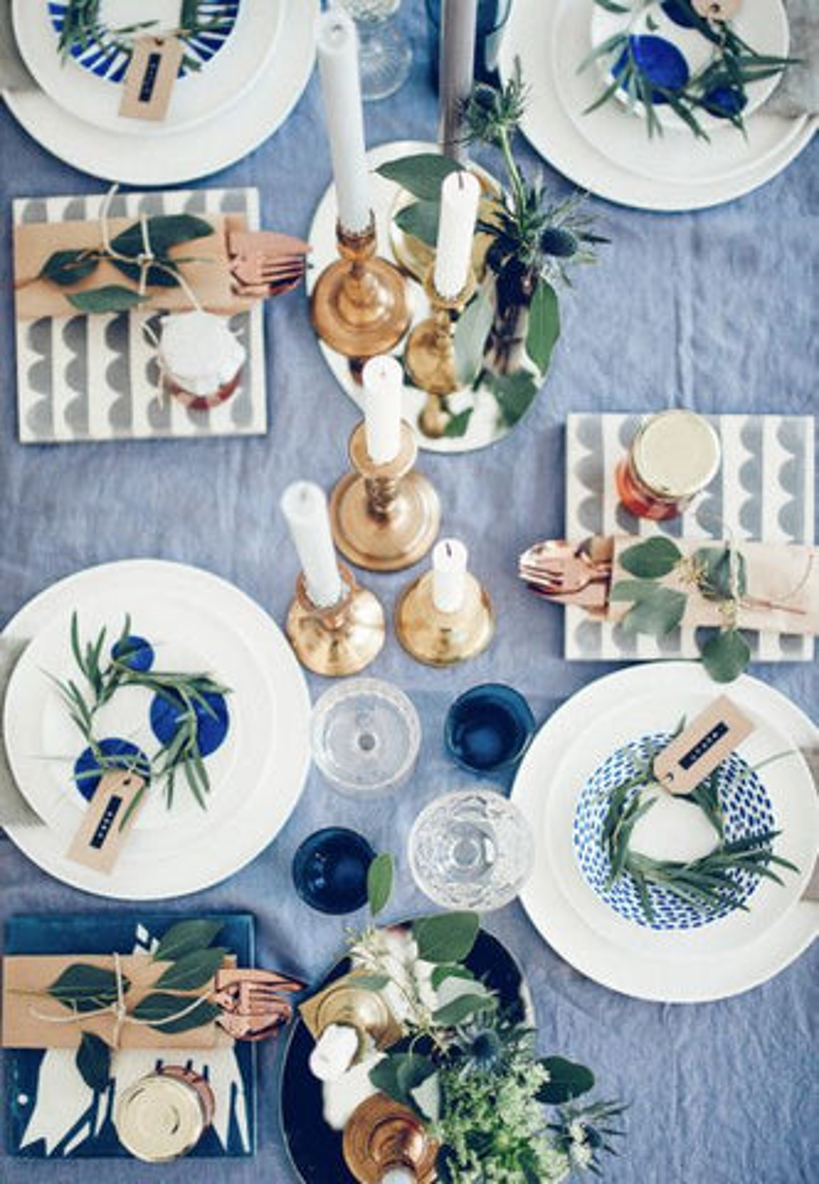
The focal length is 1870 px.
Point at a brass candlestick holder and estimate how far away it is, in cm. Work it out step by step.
Pixel: (437, 353)
Edge pixels: (428, 435), (432, 270)
Span in the image = sqrt((432 - 428)^2 + (435 - 270)^2) = 165 px
Actual span: about 13.2 cm
Depth = focal length * actual span / span in the image = 1870 * 13.2 / 165 = 149.6 cm
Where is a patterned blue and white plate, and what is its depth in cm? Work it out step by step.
Pixel: (664, 904)
Edge pixels: (578, 859), (770, 805)
Span in the image = sqrt((770 - 578)^2 + (859 - 805)^2) = 199 px
Actual span: about 15.3 cm
Depth = focal length * actual span / span in the image = 1870 * 15.3 / 199 = 143.8 cm
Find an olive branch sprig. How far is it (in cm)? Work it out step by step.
Pixel: (161, 686)
Edge pixels: (72, 615), (208, 790)
Span in the image = sqrt((208 - 72)^2 + (790 - 615)^2) = 222 px
Actual span: about 17.0 cm
Depth = focal length * actual span / span in the image = 1870 * 17.0 / 222 = 143.2 cm
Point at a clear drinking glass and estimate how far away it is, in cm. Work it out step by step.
Pixel: (472, 849)
Edge pixels: (410, 849), (534, 852)
Span in the image = sqrt((534 - 410)^2 + (852 - 849)^2) = 124 px
Actual span: about 9.5 cm
Depth = focal length * actual span / span in the image = 1870 * 9.5 / 124 = 143.3 cm
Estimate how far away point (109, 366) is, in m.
1.510
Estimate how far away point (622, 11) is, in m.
1.477
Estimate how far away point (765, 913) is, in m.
1.411
